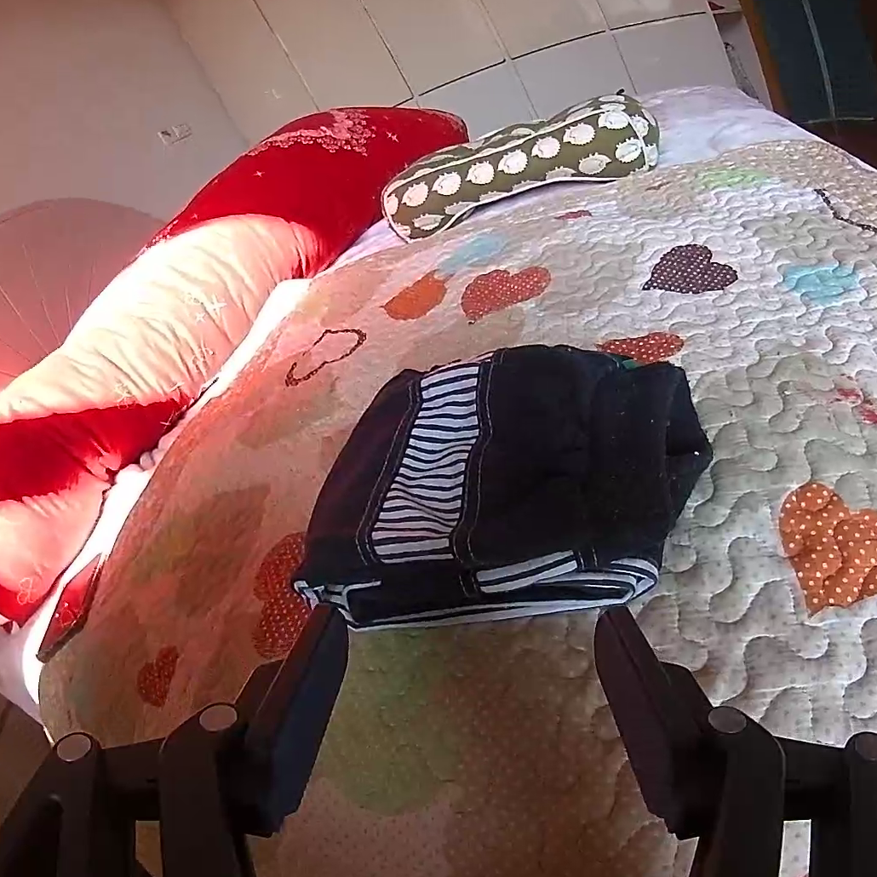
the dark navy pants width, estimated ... 12 cm
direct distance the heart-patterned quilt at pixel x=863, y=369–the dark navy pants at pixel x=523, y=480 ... 20 cm
